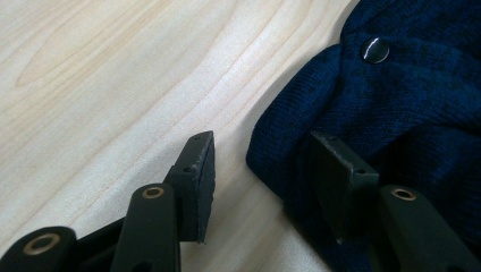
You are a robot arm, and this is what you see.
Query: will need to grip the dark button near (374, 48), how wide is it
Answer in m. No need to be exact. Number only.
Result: 0.01
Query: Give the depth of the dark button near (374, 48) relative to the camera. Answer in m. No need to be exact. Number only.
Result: 0.10
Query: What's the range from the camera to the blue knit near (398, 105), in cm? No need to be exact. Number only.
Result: 10
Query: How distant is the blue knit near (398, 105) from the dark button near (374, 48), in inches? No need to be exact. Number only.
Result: 1
